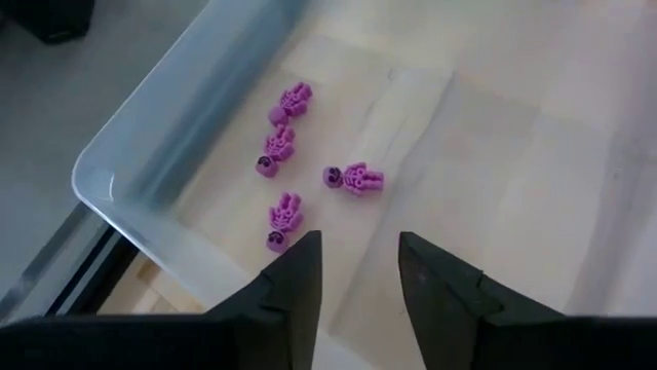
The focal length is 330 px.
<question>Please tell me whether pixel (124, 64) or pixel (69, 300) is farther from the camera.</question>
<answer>Pixel (124, 64).</answer>
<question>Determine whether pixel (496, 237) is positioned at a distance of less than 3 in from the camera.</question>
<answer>Nope.</answer>
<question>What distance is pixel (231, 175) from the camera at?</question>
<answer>~8.6 in.</answer>
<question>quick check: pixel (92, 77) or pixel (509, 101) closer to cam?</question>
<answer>Pixel (509, 101).</answer>
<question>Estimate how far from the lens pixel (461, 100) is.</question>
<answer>~8.0 in.</answer>
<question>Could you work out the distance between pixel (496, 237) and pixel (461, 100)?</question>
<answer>~3.4 in.</answer>
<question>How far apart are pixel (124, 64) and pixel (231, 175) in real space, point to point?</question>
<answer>~71.1 in.</answer>
